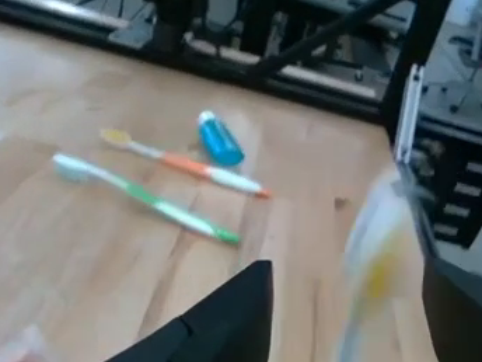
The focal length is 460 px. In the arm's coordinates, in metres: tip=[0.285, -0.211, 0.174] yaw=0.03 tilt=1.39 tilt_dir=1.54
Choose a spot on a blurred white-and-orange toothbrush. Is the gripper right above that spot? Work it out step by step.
Blurred white-and-orange toothbrush: at (373, 268)
Going straight down, the gripper lands: below the picture
Offset right in the picture ≈ 0.114 m
Offset up in the picture ≈ 0.244 m
Picture right, in the arm's axes = (cos(yaw), sin(yaw)) = (cos(0.03), sin(0.03)) = (1.000, 0.030)
Picture up, in the arm's axes = (-sin(yaw), cos(yaw)) = (-0.030, 1.000)
Move = offset right · picture right + offset up · picture up = 0.114 · (1.000, 0.030) + 0.244 · (-0.030, 1.000) = (0.107, 0.247) m
New position = tip + move = (0.285, -0.211) + (0.107, 0.247) = (0.392, 0.036) m
Distance to move = √(0.107² + 0.247²) = 0.269 m
Lined up (within 0.02 m)? 0.269 ≥ 0.02, so no
